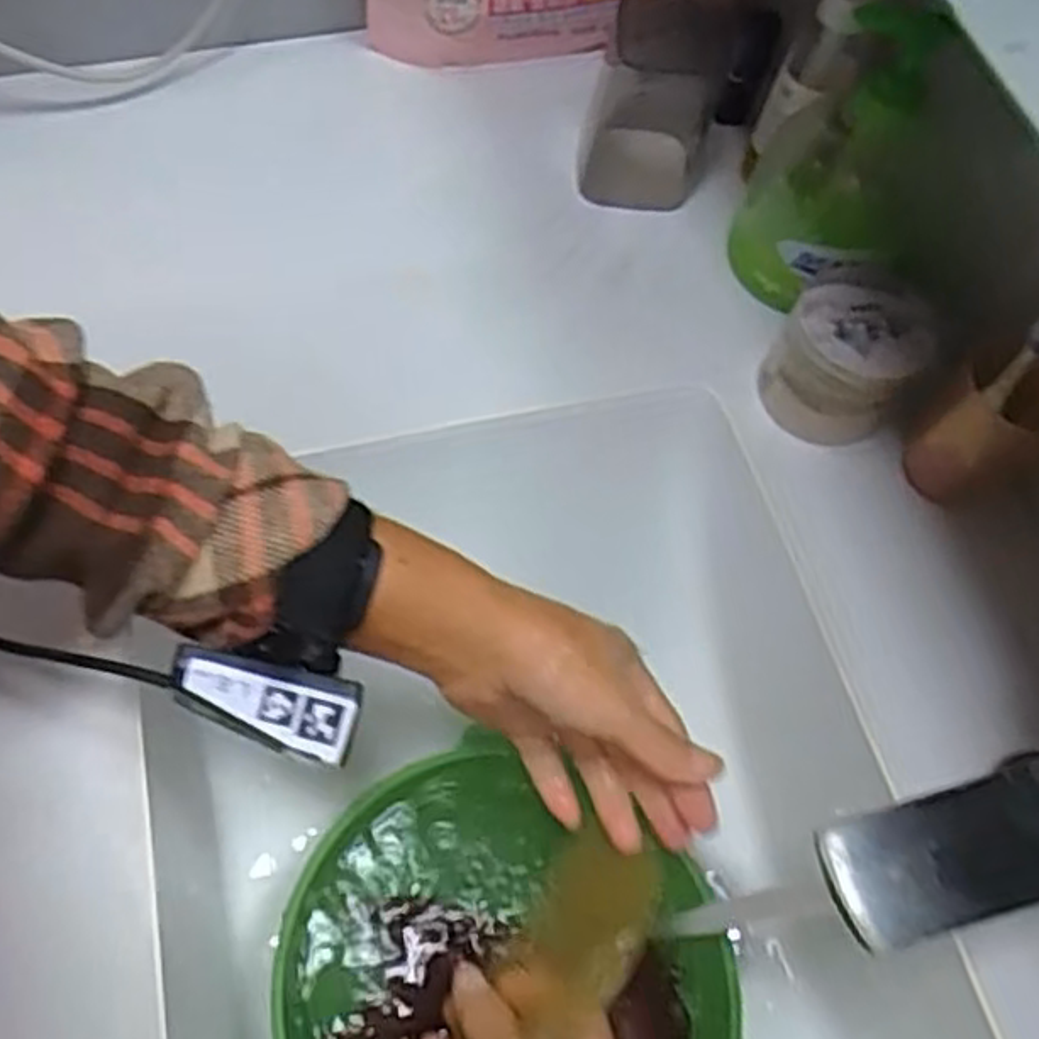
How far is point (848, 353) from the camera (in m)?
0.465
